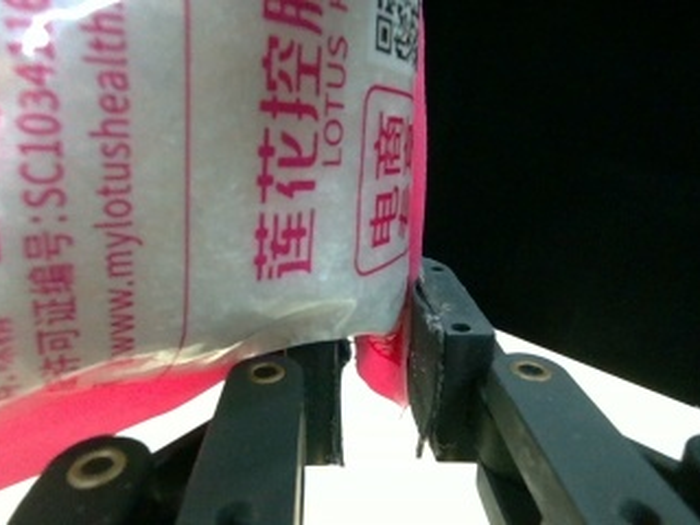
(1) Where along the depth axis is the spot at (224, 125), counting from the camera?
Solution: about 5.8 cm
(2) dist the spot at (283, 143) to the spot at (486, 392)?
Solution: about 4.7 cm
(3) Give the pixel coordinates of the bag. Write "n/a" for anything that's not in the picture.
Solution: (119, 187)
